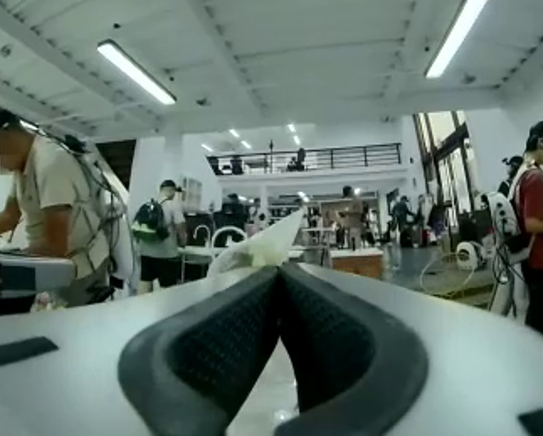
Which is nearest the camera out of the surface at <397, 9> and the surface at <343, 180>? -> The surface at <397, 9>.
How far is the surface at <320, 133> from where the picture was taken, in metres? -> Around 4.92 m.
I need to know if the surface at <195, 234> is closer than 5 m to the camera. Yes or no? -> Yes.
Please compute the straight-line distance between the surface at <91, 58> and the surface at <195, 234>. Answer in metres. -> Around 2.65 m.
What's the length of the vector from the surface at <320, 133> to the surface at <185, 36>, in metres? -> Around 3.53 m.
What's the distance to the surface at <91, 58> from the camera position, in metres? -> Around 2.15 m.
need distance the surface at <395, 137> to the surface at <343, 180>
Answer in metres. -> Around 1.44 m.
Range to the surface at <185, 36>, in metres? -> Around 1.93 m.
